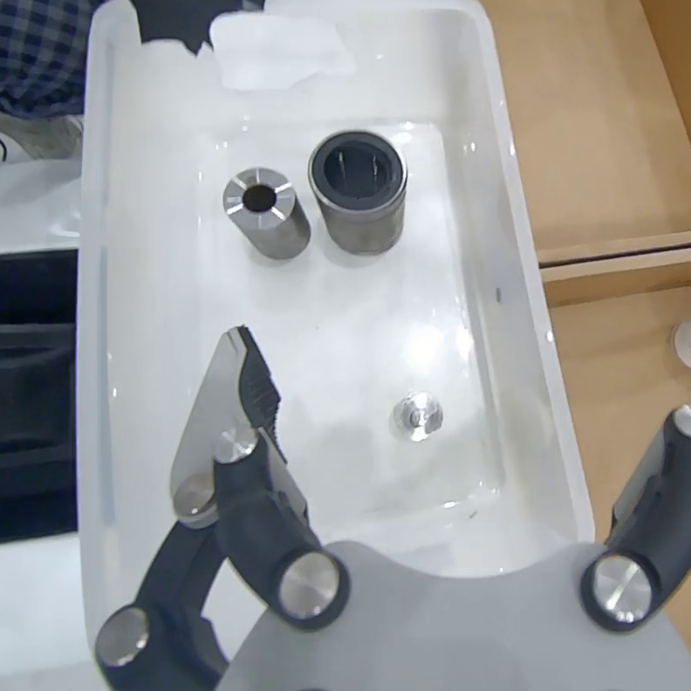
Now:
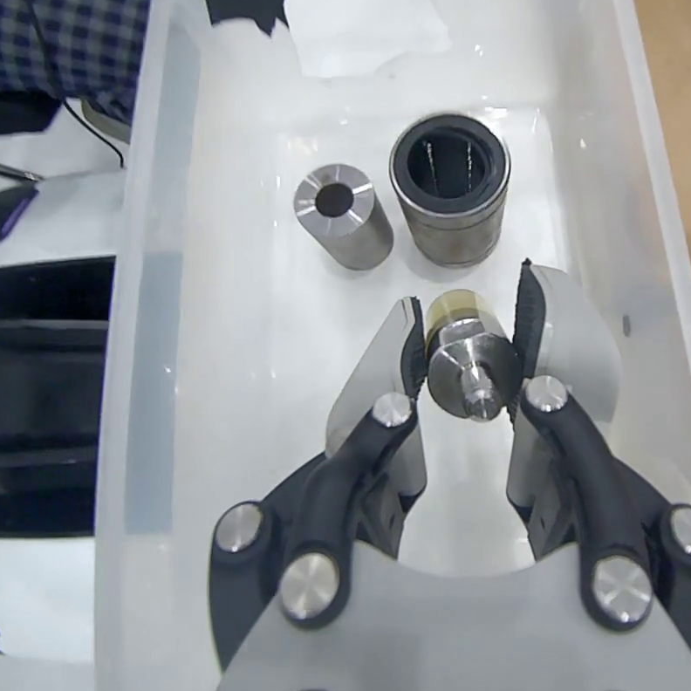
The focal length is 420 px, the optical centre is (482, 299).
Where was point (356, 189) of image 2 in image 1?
[277, 189]
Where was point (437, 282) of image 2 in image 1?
[350, 267]
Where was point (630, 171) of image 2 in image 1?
[495, 179]
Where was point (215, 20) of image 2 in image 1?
[145, 40]
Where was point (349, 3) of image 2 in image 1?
[268, 33]
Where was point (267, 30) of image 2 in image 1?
[194, 51]
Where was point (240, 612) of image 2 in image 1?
on the gripper
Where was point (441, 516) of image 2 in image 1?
[361, 456]
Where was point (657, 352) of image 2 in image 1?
[515, 309]
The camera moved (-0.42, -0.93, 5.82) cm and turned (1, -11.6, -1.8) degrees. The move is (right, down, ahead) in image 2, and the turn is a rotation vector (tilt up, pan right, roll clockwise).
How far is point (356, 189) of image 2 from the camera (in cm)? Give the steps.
In image 1: (277, 189)
Lens distortion: small
Corrected for the turn = (277, 189) rotated by (-1, 11.6, 1.8) degrees = (378, 200)
Parallax in x = 378 - 356 = 22 px
Pixels from centre = 378 - 482 = -104 px
Depth = (focal length · move right - pixels from centre · move ahead) / parallax = (420 · (-0.42) - (-104) · 5.82) / 22 = (-176.4 - (-605.28)) / 22 = 428.88 / 22 = 19.5 cm
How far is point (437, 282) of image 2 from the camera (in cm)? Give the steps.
In image 1: (350, 267)
Lens distortion: small
Corrected for the turn = (350, 267) rotated by (-1, 11.6, 1.8) degrees = (440, 273)
Parallax in y = 273 - 282 = -9 px, too small to triangulate
Depth ≈ 23.9 cm
